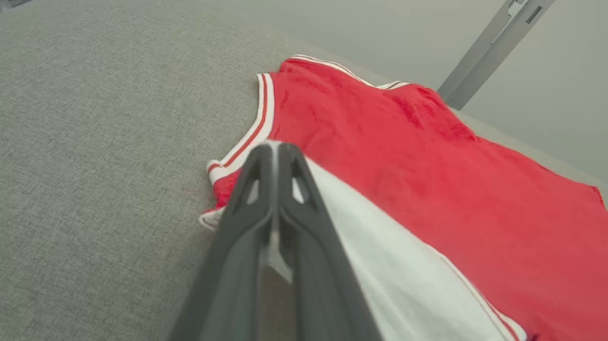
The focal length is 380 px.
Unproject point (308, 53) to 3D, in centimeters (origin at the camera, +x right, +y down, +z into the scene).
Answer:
(0.5, -15.1, 46.9)

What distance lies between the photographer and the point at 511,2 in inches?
28.12

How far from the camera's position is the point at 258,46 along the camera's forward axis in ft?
1.374

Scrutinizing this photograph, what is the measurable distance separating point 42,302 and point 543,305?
327 mm

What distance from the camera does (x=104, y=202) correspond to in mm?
219

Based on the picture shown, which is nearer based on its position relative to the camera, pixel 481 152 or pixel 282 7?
pixel 481 152

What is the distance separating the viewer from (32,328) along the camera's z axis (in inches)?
6.82

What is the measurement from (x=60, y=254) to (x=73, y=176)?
0.168ft

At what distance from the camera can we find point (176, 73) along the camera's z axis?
32.3 centimetres

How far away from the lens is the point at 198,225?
23.6cm

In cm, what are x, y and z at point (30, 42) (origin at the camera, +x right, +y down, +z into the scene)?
(-23.6, -11.0, 28.7)

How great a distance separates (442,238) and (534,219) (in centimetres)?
14.3

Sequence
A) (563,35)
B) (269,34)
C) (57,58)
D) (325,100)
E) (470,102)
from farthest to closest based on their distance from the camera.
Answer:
(470,102) → (563,35) → (269,34) → (325,100) → (57,58)

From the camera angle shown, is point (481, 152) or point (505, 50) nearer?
point (481, 152)

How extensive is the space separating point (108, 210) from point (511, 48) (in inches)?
32.07

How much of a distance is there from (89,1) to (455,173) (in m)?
0.423

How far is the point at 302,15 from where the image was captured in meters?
0.766

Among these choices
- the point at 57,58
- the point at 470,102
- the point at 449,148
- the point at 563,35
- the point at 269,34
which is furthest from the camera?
the point at 470,102

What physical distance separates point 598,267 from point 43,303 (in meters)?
0.445

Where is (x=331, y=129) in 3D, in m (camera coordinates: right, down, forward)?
(0.024, -0.037, 0.337)

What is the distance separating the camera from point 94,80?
0.916 ft

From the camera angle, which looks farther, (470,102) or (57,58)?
(470,102)

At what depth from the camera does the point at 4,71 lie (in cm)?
25.3
